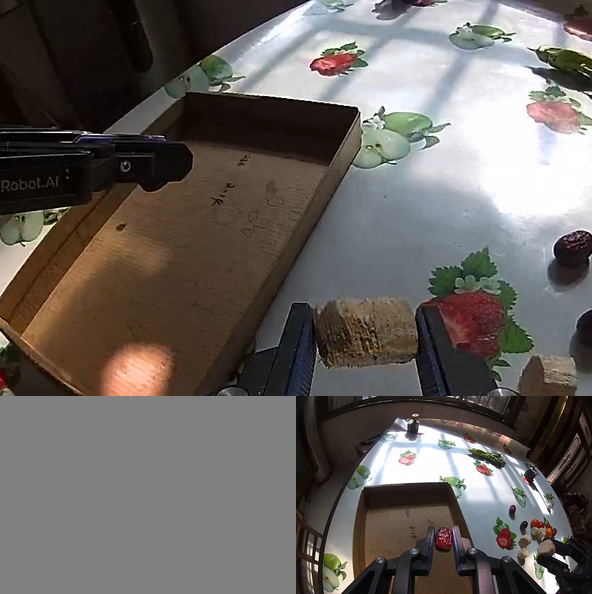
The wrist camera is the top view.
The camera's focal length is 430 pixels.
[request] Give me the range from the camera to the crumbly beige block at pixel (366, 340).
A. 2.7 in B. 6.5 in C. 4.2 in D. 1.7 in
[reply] C
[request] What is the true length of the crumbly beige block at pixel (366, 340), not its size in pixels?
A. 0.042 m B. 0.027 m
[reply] B
